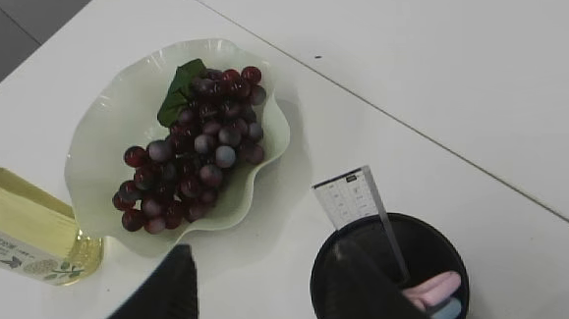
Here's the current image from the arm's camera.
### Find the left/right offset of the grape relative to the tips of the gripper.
left by 5.0 cm

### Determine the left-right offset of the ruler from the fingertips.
right by 5.4 cm

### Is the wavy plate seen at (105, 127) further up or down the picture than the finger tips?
up

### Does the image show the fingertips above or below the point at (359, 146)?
below

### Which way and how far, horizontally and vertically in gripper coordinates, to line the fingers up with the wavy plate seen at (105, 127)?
left by 14.7 cm, then down by 10.1 cm

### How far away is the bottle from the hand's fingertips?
31.8 cm

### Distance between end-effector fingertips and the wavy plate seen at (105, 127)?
40.0 cm

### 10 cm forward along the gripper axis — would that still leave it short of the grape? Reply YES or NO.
YES

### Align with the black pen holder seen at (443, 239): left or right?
right

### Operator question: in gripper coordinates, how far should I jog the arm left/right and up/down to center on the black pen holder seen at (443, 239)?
right by 10.4 cm, then down by 7.9 cm

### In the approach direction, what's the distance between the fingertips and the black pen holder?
12.1 cm

